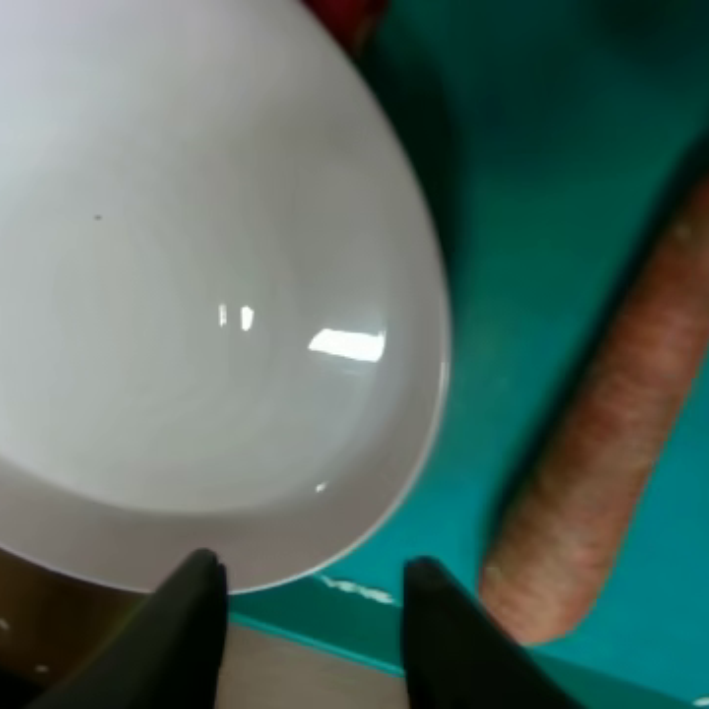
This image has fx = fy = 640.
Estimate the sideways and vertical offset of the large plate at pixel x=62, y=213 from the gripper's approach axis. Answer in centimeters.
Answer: left: 5.9 cm, up: 3.7 cm
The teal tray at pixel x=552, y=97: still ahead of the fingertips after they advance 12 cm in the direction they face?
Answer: no
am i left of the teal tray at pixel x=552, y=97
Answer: yes
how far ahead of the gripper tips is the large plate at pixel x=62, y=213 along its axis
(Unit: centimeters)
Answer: 7.8 cm
